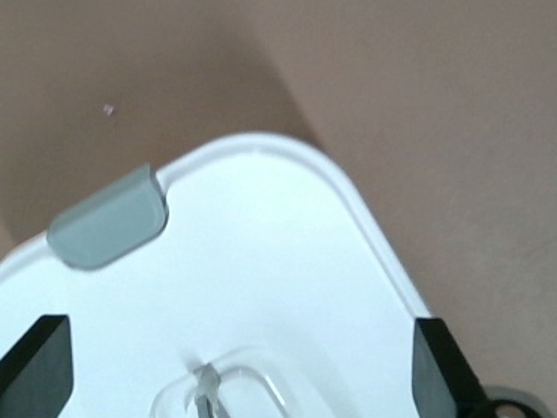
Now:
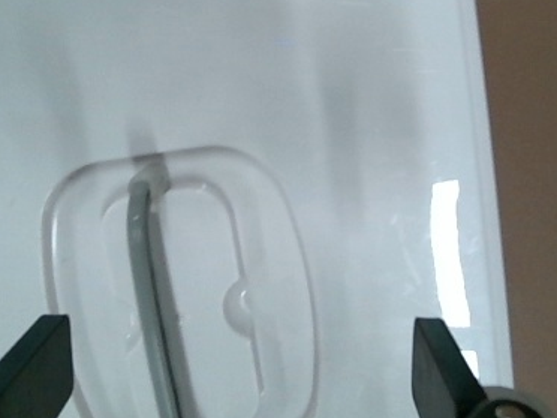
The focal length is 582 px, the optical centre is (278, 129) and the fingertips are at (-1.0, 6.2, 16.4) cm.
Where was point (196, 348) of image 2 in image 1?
out of view
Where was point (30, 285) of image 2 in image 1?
out of view
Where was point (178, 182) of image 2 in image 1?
[224, 374]
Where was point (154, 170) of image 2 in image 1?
[207, 374]
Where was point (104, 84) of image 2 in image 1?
[156, 337]
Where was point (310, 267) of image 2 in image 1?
[327, 398]
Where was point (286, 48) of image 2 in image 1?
[259, 278]
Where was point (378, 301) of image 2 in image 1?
[377, 406]
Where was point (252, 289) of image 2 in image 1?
out of view
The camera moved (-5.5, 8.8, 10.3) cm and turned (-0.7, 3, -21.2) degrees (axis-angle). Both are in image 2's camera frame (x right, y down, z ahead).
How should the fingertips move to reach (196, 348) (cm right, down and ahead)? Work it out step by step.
In image 1: out of view, so can't triangulate
Depth by eye ≈ 22.2 cm
Right of the camera = (x − centre x) × depth ÷ focal length = (196 − 278) × 22.2 ÷ 582 = -3.1 cm
Down from the camera = (y − centre y) × depth ÷ focal length = (348 − 129) × 22.2 ÷ 582 = 8.4 cm
Offset = (right, down, depth) − fingertips = (-3.1, 8.4, 22.2) − (-1.0, 6.2, 16.4) = (-2.1, 2.2, 5.8) cm
Between the fingers? no
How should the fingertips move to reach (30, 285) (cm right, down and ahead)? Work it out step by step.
In image 1: out of view, so can't triangulate
Depth by eye ≈ 21.8 cm
Right of the camera = (x − centre x) × depth ÷ focal length = (30 − 278) × 21.8 ÷ 582 = -9.3 cm
Down from the camera = (y − centre y) × depth ÷ focal length = (285 − 129) × 21.8 ÷ 582 = 5.8 cm
Offset = (right, down, depth) − fingertips = (-9.3, 5.8, 21.8) − (-1.0, 6.2, 16.4) = (-8.3, -0.4, 5.4) cm
Between the fingers? no
